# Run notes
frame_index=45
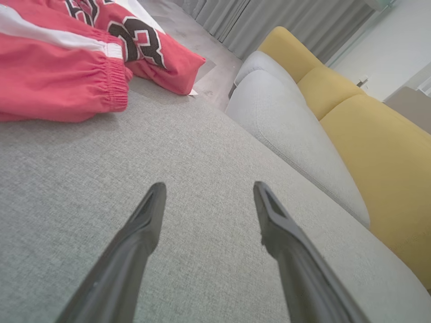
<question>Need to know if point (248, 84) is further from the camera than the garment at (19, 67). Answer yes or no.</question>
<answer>Yes</answer>
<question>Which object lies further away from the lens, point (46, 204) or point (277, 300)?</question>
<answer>point (277, 300)</answer>
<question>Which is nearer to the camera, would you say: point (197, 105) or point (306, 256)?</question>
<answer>point (306, 256)</answer>
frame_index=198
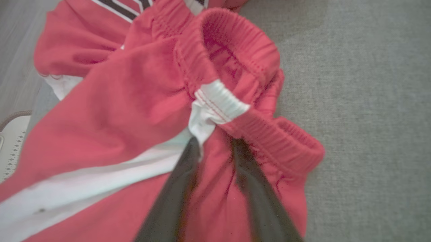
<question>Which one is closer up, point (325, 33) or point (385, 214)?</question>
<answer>point (385, 214)</answer>
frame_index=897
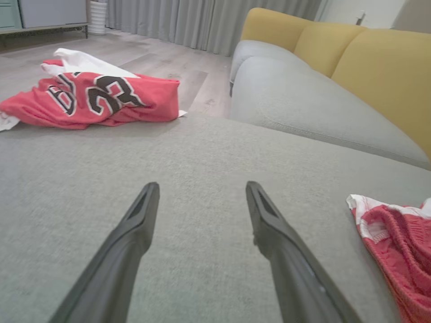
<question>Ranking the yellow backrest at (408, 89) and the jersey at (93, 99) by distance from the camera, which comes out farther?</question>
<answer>yellow backrest</answer>
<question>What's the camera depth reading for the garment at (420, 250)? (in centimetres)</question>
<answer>18.6</answer>
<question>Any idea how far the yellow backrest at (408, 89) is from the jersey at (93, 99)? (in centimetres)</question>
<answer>109.9</answer>
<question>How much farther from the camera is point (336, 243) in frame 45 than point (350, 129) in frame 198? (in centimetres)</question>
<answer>21.8</answer>
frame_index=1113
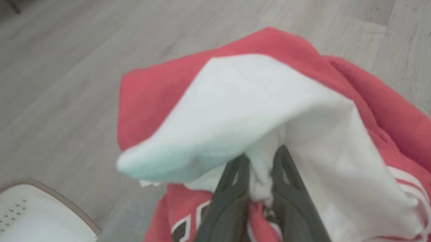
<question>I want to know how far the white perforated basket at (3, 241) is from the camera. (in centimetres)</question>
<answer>53.5</answer>
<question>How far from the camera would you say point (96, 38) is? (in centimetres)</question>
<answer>112.0</answer>
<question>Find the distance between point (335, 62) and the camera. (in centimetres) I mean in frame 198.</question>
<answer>11.2</answer>
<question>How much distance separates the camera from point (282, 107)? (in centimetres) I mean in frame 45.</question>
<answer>89.6</answer>
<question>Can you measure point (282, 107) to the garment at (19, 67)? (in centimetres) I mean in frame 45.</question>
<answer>86.2</answer>
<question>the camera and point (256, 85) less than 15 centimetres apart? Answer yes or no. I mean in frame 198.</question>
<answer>Yes</answer>
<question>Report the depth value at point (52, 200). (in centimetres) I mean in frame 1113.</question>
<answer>54.9</answer>
